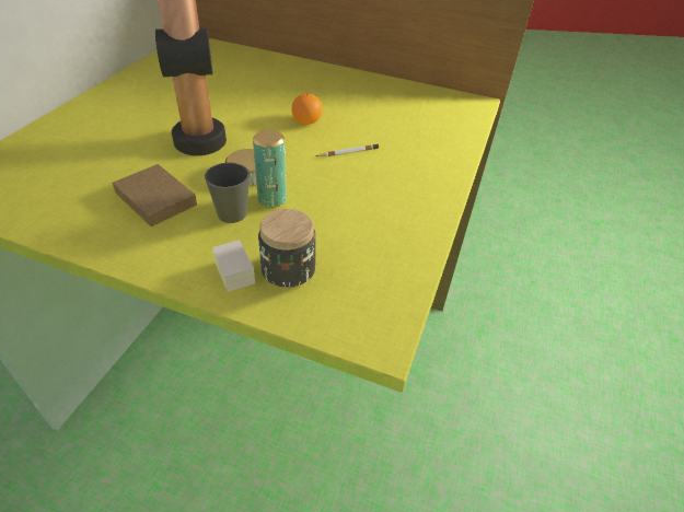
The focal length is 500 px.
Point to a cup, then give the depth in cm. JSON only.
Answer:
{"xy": [229, 197], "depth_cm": 82.6}

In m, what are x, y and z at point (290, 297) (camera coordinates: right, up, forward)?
(-0.079, -0.062, 0.759)

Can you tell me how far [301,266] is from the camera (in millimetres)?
743

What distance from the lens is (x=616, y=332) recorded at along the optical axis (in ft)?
5.964

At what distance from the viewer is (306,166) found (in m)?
1.010

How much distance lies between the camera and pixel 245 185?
831 millimetres

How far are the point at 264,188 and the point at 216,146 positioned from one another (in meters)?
0.215

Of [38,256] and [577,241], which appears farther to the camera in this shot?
[577,241]

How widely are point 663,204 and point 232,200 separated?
7.666ft

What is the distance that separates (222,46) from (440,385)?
4.040 ft

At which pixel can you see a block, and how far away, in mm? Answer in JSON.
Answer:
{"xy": [233, 265], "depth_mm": 753}

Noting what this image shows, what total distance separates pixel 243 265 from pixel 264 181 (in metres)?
0.183

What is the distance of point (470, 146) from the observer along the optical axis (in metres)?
1.097

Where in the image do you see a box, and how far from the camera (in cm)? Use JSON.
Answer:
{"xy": [154, 194], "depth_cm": 88.2}

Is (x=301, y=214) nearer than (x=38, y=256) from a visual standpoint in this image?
Yes

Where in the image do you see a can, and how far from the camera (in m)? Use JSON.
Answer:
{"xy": [269, 167], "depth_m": 0.845}

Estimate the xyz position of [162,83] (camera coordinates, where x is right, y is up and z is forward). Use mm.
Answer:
(-447, 429, 1239)

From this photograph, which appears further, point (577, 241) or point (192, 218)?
point (577, 241)

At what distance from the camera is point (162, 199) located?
0.873 m

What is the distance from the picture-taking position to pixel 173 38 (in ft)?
2.888

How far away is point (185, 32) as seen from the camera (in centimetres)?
87.8
